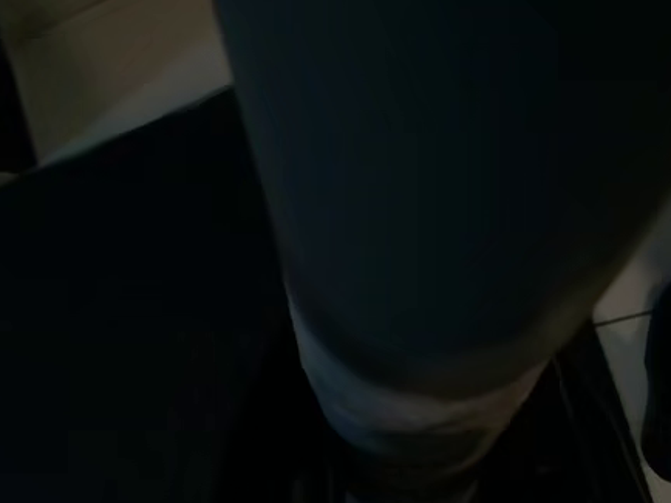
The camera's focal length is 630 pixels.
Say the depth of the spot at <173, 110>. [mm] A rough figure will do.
about 686 mm
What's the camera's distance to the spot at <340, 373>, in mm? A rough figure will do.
about 66 mm
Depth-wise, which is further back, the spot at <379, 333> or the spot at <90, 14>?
the spot at <90, 14>
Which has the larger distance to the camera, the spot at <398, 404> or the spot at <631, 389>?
the spot at <631, 389>
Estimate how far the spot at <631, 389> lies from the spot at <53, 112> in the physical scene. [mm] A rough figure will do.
about 691 mm
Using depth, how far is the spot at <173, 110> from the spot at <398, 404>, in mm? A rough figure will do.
about 668 mm
